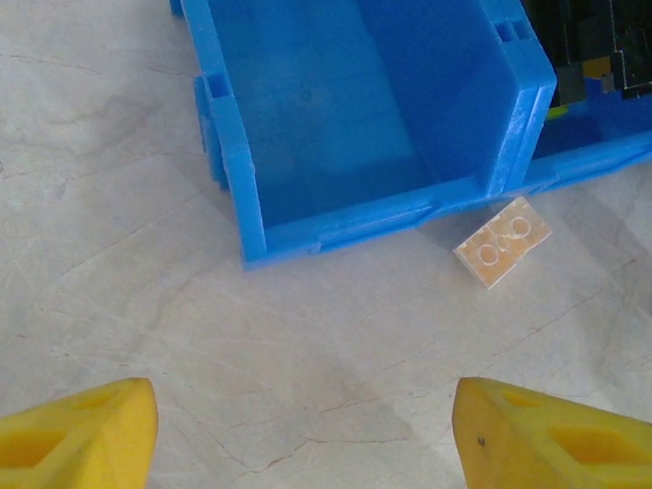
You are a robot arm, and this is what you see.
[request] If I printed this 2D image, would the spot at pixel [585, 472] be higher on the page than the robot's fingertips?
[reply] no
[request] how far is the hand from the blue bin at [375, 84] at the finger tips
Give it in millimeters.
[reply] 283 mm
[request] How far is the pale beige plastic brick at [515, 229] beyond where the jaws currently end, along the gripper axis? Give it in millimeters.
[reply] 198 mm
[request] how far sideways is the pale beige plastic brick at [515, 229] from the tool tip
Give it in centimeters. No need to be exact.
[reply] right: 14 cm
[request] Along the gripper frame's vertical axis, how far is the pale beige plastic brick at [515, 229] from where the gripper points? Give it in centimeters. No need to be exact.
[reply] down: 6 cm
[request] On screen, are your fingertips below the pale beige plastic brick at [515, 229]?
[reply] yes
